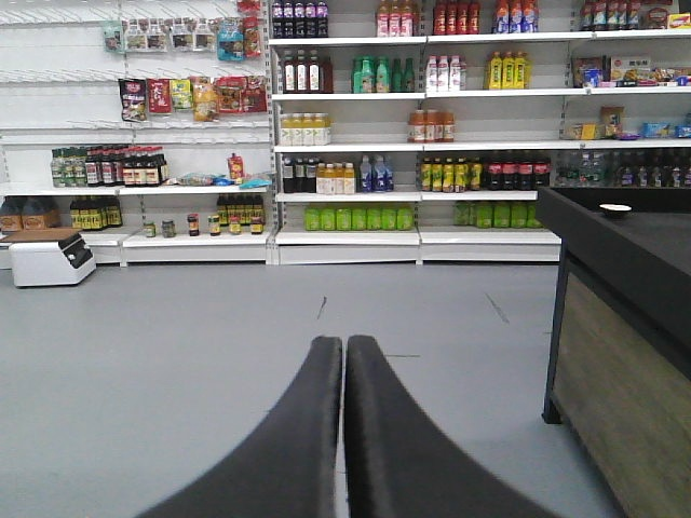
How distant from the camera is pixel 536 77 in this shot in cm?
328.4

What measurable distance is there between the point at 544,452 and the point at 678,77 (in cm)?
256.1

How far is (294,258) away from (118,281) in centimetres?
101.2

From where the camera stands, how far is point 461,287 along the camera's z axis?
288.6 cm

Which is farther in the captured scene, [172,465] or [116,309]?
[116,309]

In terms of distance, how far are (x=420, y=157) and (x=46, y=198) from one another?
8.073 ft

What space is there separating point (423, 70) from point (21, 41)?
251.9 centimetres

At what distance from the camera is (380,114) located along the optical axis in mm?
3414

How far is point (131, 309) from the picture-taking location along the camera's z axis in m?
2.671

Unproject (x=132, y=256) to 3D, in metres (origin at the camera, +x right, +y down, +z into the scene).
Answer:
(-1.298, 0.075, 3.327)

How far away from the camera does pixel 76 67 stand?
3.415m

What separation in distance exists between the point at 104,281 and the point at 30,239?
45.6 cm

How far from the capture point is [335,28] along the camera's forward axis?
3.246m

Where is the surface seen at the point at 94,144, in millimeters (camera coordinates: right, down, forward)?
(-1640, -666, 3572)

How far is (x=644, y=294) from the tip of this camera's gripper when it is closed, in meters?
1.025

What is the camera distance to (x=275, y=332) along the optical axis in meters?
2.375

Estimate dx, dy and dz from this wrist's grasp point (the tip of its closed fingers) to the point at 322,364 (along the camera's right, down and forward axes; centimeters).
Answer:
(-0.4, -0.7, -2.0)

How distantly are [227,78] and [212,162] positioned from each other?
22.05 inches

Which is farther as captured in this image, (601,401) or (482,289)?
(482,289)

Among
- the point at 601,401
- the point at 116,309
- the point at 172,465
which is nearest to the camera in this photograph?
the point at 601,401

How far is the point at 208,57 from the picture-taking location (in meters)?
3.375

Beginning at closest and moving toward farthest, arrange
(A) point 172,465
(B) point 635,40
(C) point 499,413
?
(A) point 172,465 < (C) point 499,413 < (B) point 635,40

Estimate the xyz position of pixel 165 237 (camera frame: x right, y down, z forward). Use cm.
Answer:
(-111.4, -3.9, 339.0)

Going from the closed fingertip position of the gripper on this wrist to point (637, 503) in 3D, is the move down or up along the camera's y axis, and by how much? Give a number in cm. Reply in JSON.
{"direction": "down", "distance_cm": 51.7}

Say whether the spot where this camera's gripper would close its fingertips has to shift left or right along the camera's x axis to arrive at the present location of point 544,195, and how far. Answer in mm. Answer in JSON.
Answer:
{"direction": "right", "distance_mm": 576}

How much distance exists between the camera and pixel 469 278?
3014mm

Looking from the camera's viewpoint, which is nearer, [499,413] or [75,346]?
[499,413]
